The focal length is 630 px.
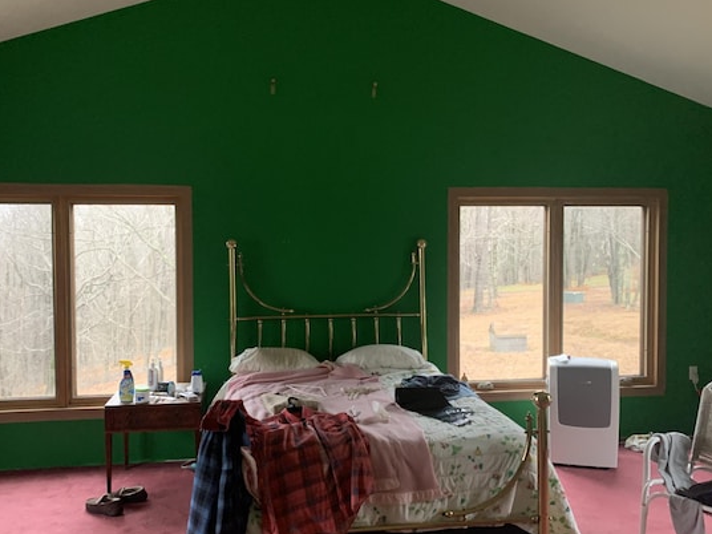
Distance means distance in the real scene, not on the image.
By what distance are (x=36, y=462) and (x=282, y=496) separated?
2666 mm

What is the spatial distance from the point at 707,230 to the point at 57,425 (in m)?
5.04

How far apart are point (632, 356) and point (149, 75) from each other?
4.19 meters

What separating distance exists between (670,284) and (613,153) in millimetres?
1116

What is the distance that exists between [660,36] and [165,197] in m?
3.46

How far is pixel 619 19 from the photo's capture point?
4047 millimetres

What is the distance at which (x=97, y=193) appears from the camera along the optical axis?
14.0 ft

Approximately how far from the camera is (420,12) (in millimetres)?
4633

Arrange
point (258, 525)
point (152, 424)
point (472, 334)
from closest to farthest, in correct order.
point (258, 525)
point (152, 424)
point (472, 334)

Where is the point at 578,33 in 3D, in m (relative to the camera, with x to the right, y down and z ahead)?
(1.56, -1.63, 4.42)

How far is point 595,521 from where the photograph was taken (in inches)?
137

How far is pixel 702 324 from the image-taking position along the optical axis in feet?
16.2

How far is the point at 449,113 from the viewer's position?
4645mm

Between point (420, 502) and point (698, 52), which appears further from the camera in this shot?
point (698, 52)

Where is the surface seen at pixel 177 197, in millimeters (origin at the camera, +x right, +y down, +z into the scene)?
(-1248, -486, 4362)

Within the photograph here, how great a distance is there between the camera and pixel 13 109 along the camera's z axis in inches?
164

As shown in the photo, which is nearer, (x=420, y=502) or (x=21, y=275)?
(x=420, y=502)

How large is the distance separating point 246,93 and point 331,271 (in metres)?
1.40

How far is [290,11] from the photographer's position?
449 centimetres

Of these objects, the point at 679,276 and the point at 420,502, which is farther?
the point at 679,276

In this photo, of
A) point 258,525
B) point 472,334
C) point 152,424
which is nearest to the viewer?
point 258,525

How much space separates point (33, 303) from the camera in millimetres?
4274

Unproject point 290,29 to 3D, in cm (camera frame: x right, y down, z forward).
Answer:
(-47, -169, 449)
